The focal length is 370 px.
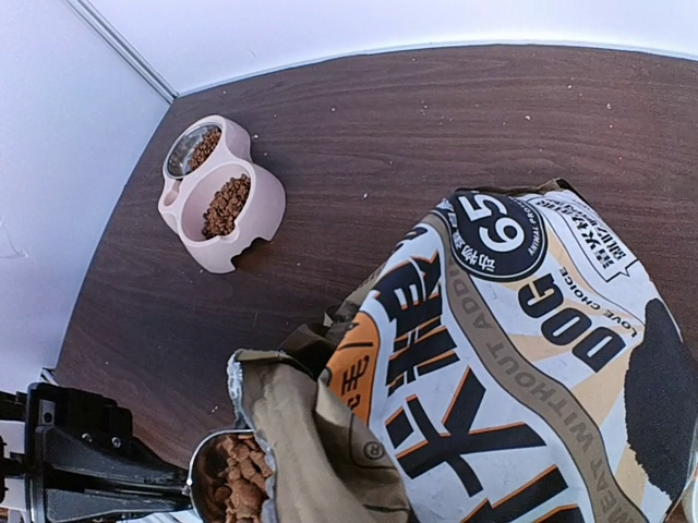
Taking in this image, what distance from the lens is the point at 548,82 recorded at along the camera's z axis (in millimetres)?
404

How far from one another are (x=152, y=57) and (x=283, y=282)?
27.44 inches

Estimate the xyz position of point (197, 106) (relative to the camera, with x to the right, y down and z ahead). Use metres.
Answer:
(-0.339, -0.333, 0.709)

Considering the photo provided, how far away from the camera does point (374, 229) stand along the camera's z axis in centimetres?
41.0

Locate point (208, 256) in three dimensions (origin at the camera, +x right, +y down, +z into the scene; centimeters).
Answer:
(-18.4, -0.3, 44.7)

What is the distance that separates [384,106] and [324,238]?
213 mm

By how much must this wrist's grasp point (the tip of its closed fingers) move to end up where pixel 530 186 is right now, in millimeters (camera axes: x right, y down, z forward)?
(187, -132, 267)

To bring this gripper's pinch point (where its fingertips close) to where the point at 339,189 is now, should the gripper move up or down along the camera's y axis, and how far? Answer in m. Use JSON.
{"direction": "up", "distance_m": 0.141}

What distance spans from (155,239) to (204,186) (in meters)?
0.154

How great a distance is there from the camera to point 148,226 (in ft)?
1.937

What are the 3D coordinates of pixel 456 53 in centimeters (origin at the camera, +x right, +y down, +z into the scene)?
(15.5, -31.0, 48.5)

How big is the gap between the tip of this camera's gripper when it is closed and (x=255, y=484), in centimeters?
5.9

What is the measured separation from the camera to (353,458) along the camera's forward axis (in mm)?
73

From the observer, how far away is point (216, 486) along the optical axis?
0.419 ft

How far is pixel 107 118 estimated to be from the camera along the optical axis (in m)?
0.673

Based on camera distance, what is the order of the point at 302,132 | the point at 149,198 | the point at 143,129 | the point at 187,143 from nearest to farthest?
1. the point at 302,132
2. the point at 187,143
3. the point at 149,198
4. the point at 143,129

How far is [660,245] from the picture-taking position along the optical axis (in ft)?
0.917

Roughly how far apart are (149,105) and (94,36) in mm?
235

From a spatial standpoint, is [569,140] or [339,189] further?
[339,189]

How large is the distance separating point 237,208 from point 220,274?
92 millimetres

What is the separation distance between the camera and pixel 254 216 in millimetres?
438

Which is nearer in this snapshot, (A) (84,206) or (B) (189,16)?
(B) (189,16)

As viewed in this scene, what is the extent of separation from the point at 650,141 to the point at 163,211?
0.663m

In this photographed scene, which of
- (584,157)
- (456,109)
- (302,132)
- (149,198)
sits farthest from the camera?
(149,198)

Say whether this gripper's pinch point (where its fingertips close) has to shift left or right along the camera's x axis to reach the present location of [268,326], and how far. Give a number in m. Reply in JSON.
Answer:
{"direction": "left", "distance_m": 0.099}

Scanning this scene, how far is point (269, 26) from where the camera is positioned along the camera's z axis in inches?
22.61

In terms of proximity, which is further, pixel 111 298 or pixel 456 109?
pixel 111 298
